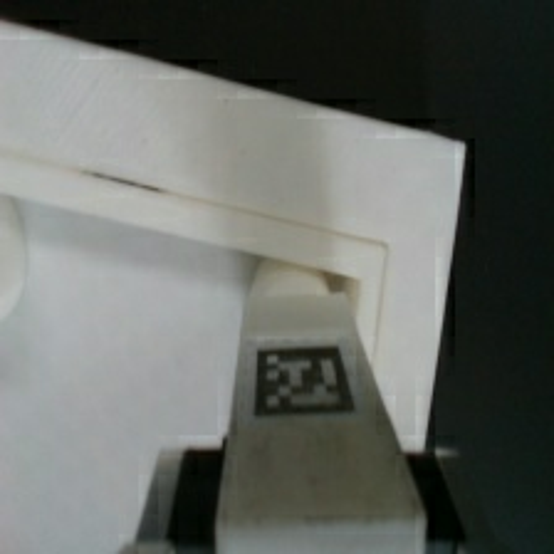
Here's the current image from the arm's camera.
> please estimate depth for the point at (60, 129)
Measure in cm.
approximately 11.5 cm
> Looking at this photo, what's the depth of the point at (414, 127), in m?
approximately 0.147 m
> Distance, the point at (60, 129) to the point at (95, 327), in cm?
approximately 5.1 cm
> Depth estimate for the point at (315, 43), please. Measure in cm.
approximately 14.0 cm
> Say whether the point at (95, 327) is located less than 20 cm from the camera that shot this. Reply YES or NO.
YES
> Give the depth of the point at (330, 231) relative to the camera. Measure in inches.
approximately 4.8 in
